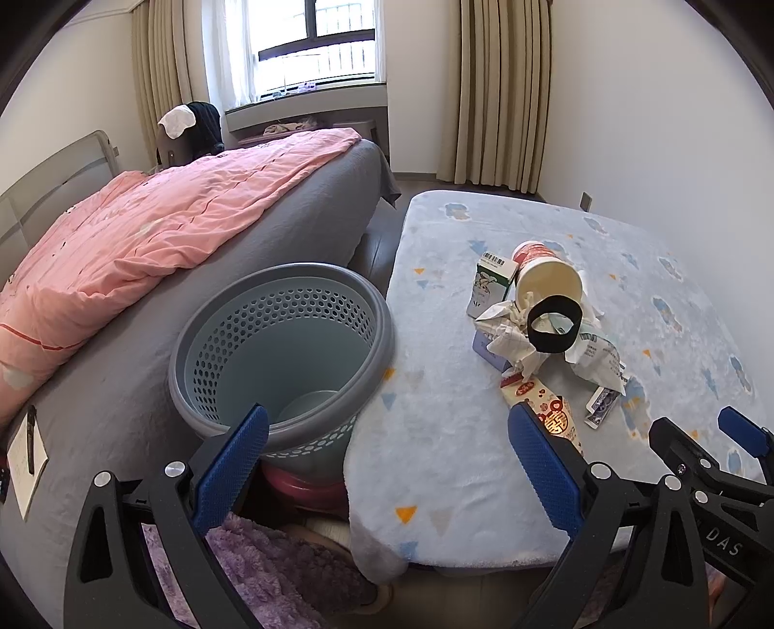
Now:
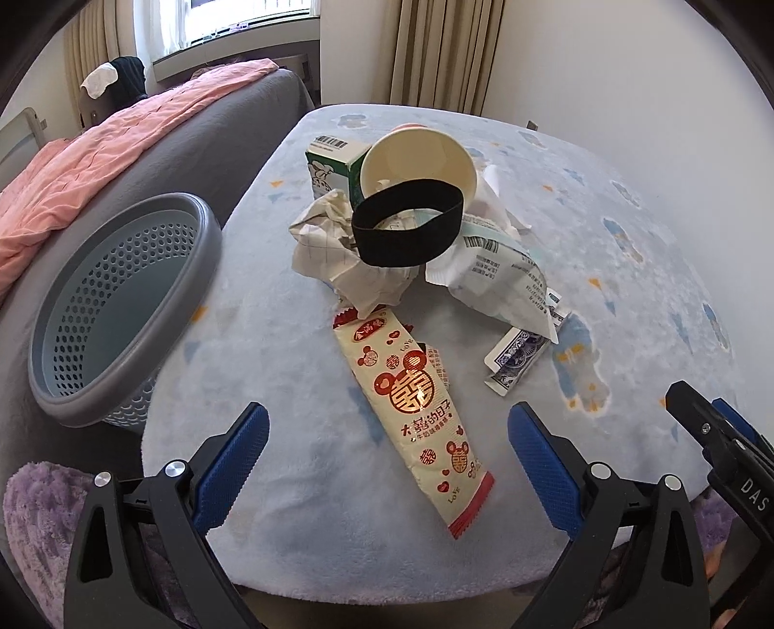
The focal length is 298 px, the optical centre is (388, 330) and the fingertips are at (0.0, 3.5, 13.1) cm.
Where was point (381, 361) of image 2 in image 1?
[537, 407]
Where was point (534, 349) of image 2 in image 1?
[611, 400]
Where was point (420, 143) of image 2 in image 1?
[555, 270]
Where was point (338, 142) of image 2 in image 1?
[498, 260]
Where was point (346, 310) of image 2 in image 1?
[510, 376]
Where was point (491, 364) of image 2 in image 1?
[590, 409]
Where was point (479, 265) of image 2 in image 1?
[587, 351]
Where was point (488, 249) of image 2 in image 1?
[592, 341]
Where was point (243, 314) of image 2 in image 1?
[428, 377]
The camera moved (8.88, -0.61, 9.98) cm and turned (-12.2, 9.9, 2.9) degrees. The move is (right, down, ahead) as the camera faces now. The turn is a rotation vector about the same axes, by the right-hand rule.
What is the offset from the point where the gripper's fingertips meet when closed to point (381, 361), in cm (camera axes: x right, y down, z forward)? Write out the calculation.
In image 1: (537, 407)
Lens distortion: too large to triangulate
Depth by eye ≈ 14.9 cm
Right of the camera = (x − centre x) × depth / focal length = (381 − 388) × 14.9 / 298 = -0.3 cm
Down from the camera = (y − centre y) × depth / focal length = (361 − 330) × 14.9 / 298 = 1.6 cm
Offset = (right, down, depth) − fingertips = (-0.3, 1.6, 14.9) − (0.0, 3.5, 13.1) = (-0.3, -1.9, 1.8) cm
Between the fingers? no
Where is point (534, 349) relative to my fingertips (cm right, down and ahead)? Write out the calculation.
In image 1: (611, 400)
Lens distortion: too large to triangulate
Depth by eye ≈ 16.9 cm
Right of the camera ≈ 9.1 cm
Down from the camera ≈ 1.2 cm
Offset = (right, down, depth) − fingertips = (9.1, 1.2, 16.9) − (0.0, 3.5, 13.1) = (9.1, -2.3, 3.8) cm
Between the fingers? no
